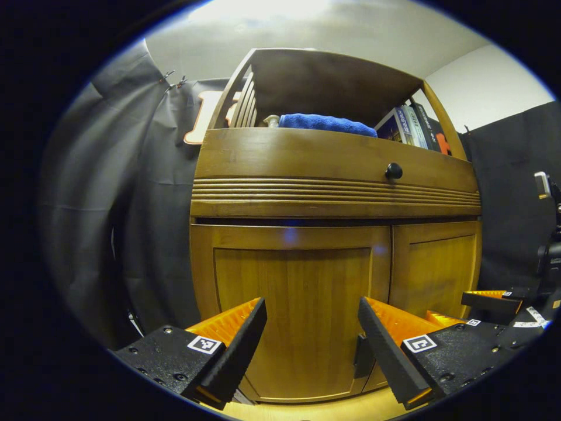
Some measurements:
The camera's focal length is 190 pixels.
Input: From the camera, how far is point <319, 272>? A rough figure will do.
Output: Its depth is about 22 centimeters.
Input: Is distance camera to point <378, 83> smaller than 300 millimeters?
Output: no
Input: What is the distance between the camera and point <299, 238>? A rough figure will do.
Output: About 22 centimeters.
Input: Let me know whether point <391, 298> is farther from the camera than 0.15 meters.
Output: yes
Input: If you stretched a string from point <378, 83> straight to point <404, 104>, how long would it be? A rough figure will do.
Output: Approximately 15 centimeters.
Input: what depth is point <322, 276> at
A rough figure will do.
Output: Its depth is about 22 centimeters.
